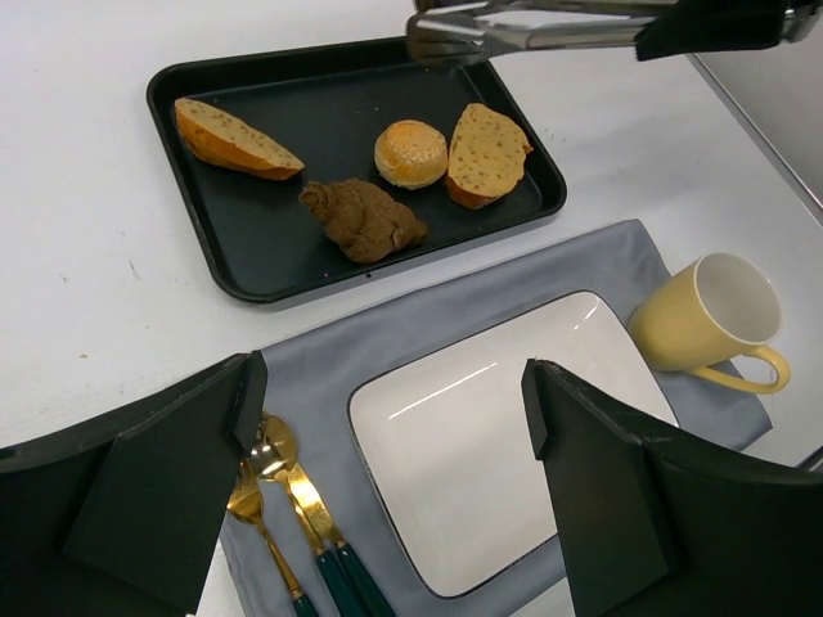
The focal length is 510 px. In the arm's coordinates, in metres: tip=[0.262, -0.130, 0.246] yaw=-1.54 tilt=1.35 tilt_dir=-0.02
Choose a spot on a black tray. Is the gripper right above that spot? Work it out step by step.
Black tray: at (324, 102)
Where the gripper would land: (318, 479)
Gap right in the image ≈ -0.028 m
Gap up in the image ≈ 0.350 m
Image right, in the arm's axes = (cos(yaw), sin(yaw)) = (cos(-1.54), sin(-1.54)) = (0.031, -1.000)
Image up, in the arm's axes = (-sin(yaw), cos(yaw)) = (1.000, 0.031)
Move = gap right × image right + gap up × image up = -0.028 × (0.031, -1.000) + 0.350 × (1.000, 0.031) = (0.349, 0.039) m
Target = tip + move = (0.262, -0.130) + (0.349, 0.039) = (0.611, -0.091) m
Distance to move = √(0.349² + 0.039²) = 0.351 m
Lined up (within 0.02 m)? 0.351 ≥ 0.02, so no
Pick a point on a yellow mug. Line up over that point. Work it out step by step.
Yellow mug: at (741, 302)
Where the gripper would land: (318, 479)
Gap right in the image ≈ 0.326 m
Gap up in the image ≈ 0.144 m
Image right, in the arm's axes = (cos(yaw), sin(yaw)) = (cos(-1.54), sin(-1.54)) = (0.031, -1.000)
Image up, in the arm's axes = (-sin(yaw), cos(yaw)) = (1.000, 0.031)
Move = gap right × image right + gap up × image up = 0.326 × (0.031, -1.000) + 0.144 × (1.000, 0.031) = (0.154, -0.322) m
Target = tip + move = (0.262, -0.130) + (0.154, -0.322) = (0.416, -0.452) m
Distance to move = √(0.154² + (-0.322)²) = 0.357 m
Lined up before moving (within 0.02 m)? 0.357 ≥ 0.02, so no
